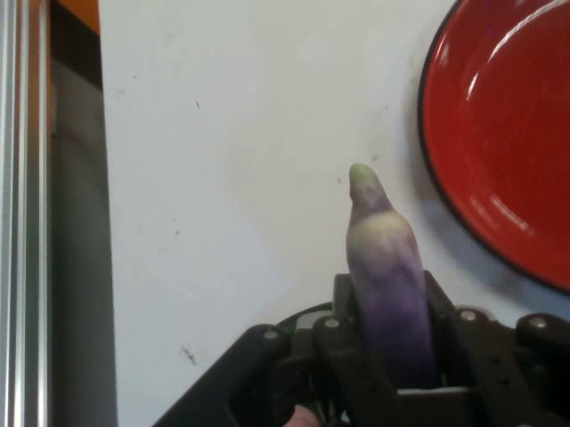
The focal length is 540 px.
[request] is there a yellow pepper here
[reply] nope
